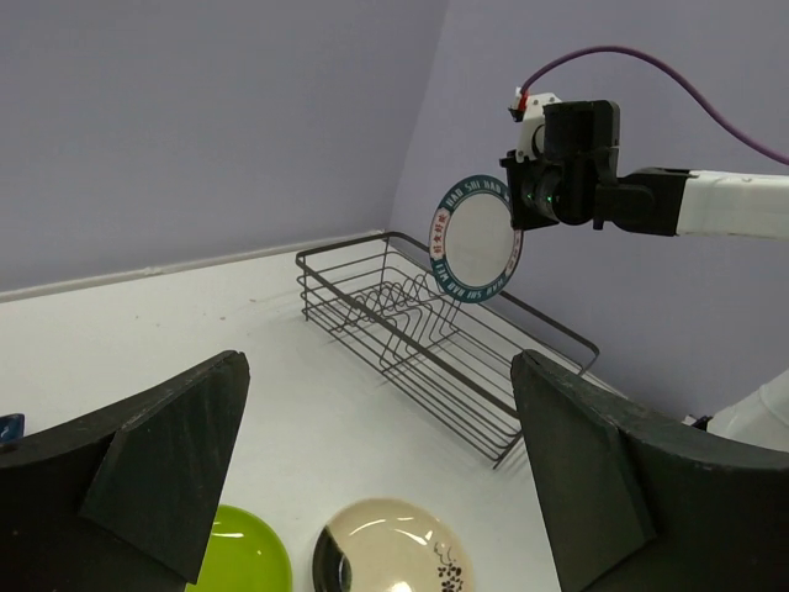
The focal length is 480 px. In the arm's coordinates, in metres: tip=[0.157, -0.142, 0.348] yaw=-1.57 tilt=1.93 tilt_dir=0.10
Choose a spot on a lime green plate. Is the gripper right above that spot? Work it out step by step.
Lime green plate: pixel (244, 560)
Spot straight below the gripper: below the image
Error right in the image ≈ -0.047 m
Error up in the image ≈ 0.128 m
Image right, in the arm's axes = (cos(yaw), sin(yaw)) = (cos(-1.57), sin(-1.57)) = (0.001, -1.000)
Image up, in the arm's axes = (-sin(yaw), cos(yaw)) = (1.000, 0.001)
Move = error right · image right + error up · image up = -0.047 · (0.001, -1.000) + 0.128 · (1.000, 0.001) = (0.128, 0.047) m
Goal = tip + move = (0.157, -0.142) + (0.128, 0.047) = (0.285, -0.095) m
Length of the move = √(0.128² + 0.047²) = 0.136 m
Lined up (within 0.02 m)? 0.136 ≥ 0.02, so no
